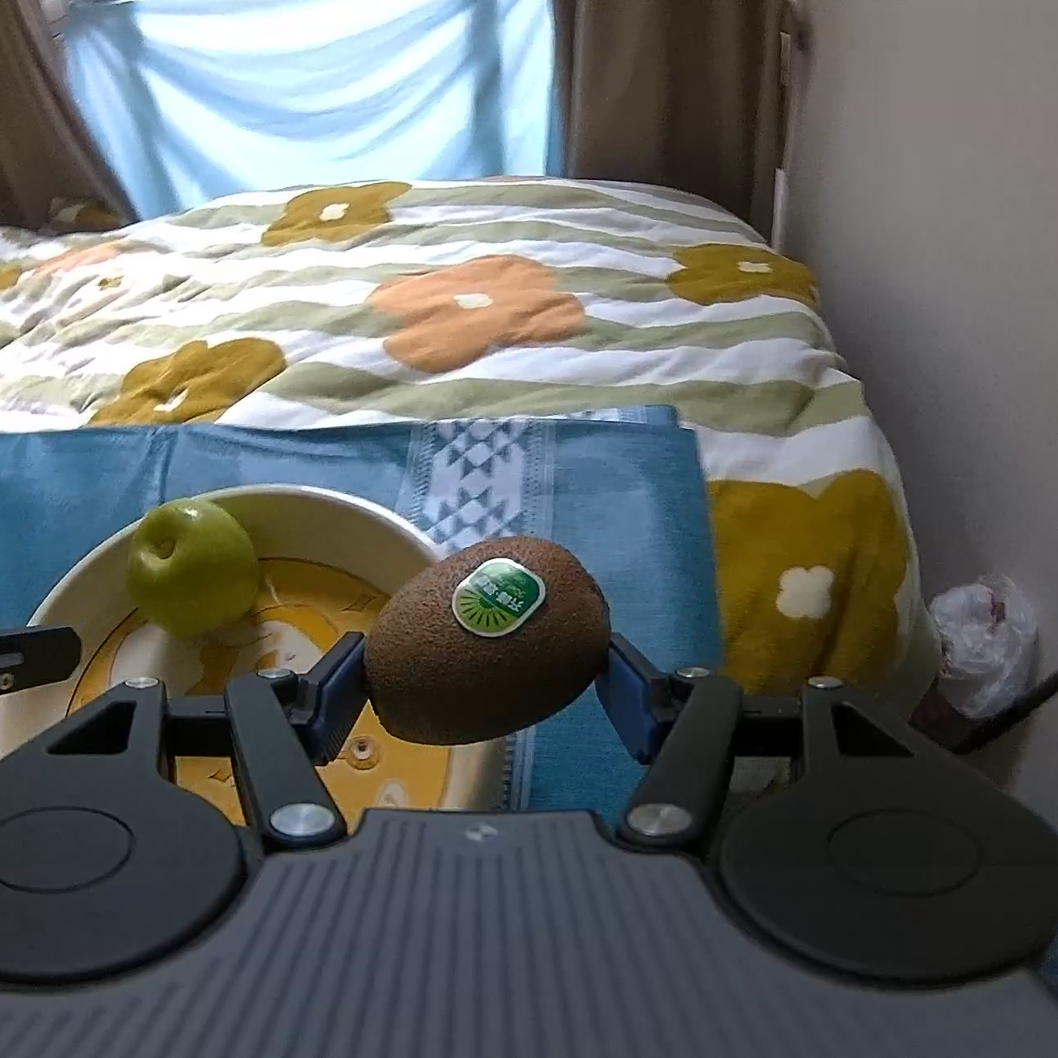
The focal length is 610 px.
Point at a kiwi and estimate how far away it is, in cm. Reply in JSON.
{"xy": [445, 684], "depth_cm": 12.1}
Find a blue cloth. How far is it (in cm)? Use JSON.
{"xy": [201, 101], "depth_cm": 122.0}
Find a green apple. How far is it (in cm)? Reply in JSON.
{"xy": [192, 563], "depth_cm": 20.4}
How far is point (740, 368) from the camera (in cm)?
62.2
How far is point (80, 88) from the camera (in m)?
1.136
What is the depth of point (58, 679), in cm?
14.9
